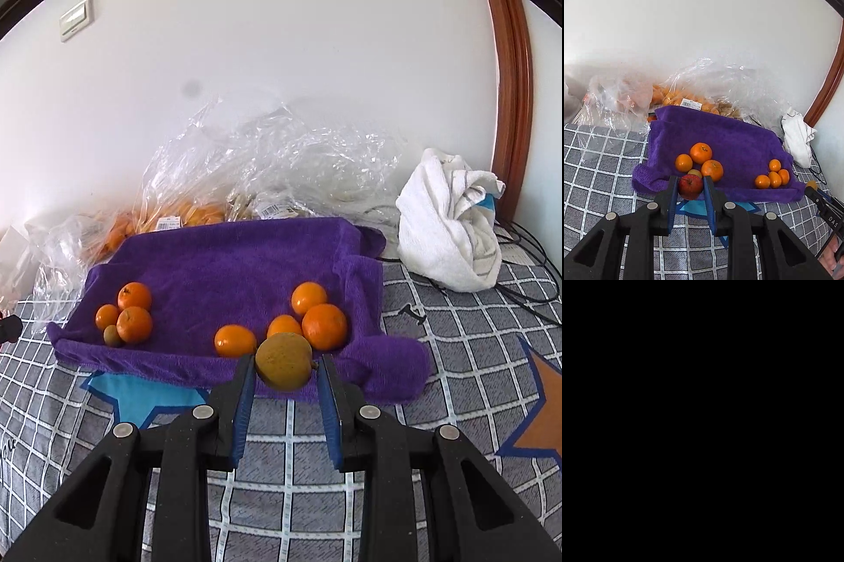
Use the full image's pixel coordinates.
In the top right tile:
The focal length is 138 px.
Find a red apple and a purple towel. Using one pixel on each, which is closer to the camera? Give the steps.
Red apple: pixel (690, 186), depth ≈ 10.9 cm
Purple towel: pixel (726, 136), depth ≈ 35.2 cm
Depths: 10.9 < 35.2
Closer to the camera: red apple
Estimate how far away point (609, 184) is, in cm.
20.1
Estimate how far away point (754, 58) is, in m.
0.362
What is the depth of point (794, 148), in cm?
35.7
